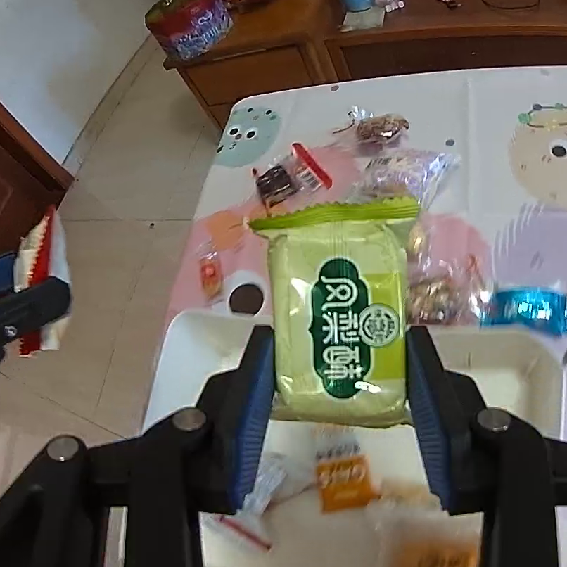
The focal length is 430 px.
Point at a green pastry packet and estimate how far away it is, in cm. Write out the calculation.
Location: (335, 260)
Edge pixels: (333, 203), (353, 425)
Apparent size = √((353 − 333)² + (425 − 203)²) = 223 px
Actual size ≈ 6.2 cm
Distance from the camera = focal length × actual size / apparent size = 430 × 6.2 / 223 = 12.0 cm
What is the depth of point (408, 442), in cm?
32.1
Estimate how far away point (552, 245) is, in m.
0.378
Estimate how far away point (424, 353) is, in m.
0.103
